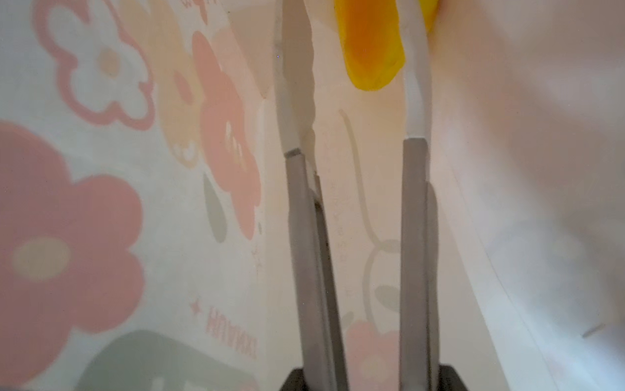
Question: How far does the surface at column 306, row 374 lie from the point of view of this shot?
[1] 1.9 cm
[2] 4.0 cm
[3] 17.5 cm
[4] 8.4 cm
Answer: [4] 8.4 cm

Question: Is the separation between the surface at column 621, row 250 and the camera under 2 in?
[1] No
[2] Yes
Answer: [1] No

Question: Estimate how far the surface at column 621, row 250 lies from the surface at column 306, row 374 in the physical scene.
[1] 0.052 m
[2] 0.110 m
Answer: [2] 0.110 m

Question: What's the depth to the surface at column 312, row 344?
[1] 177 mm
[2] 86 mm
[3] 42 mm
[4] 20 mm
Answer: [2] 86 mm

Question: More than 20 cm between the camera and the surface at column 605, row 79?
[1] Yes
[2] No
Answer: [2] No

